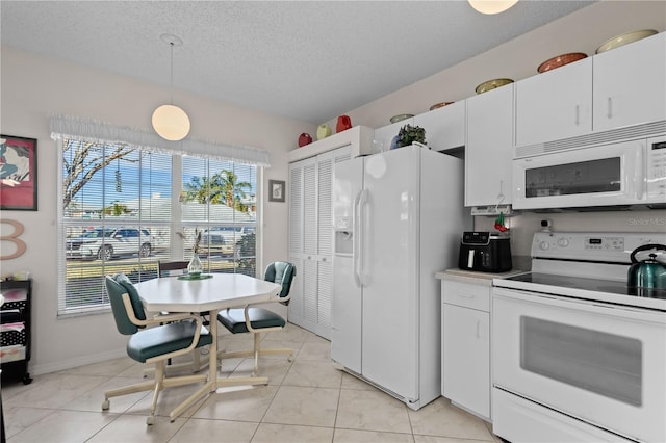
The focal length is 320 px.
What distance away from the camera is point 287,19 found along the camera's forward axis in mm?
2229

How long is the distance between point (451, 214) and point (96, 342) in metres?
3.31

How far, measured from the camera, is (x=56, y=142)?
9.14 feet

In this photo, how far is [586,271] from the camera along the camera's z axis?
6.49 ft

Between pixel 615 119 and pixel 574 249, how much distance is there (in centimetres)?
80

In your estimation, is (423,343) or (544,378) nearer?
(544,378)

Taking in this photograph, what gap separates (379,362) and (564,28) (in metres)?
2.72

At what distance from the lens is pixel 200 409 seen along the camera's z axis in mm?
2166

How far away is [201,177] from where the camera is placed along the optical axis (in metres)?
3.59

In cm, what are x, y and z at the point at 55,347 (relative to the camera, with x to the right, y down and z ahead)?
(-237, 108, 274)

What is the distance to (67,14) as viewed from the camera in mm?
2195

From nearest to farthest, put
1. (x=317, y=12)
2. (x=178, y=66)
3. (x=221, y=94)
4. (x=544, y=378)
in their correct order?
(x=544, y=378)
(x=317, y=12)
(x=178, y=66)
(x=221, y=94)

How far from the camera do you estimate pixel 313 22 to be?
226cm

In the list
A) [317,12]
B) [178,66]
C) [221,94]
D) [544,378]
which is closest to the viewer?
[544,378]

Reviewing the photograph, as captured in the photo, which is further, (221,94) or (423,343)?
(221,94)

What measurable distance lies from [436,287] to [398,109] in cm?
197

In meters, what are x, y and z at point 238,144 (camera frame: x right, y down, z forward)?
(-1.11, -0.91, 3.79)

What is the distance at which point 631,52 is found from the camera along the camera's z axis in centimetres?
167

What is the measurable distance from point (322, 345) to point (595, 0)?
3523 millimetres

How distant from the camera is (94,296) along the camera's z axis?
2982 mm

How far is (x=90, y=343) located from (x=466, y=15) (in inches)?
160

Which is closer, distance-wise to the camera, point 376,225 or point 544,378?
point 544,378

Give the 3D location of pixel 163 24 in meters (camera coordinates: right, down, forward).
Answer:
(-1.21, -1.41, 2.29)
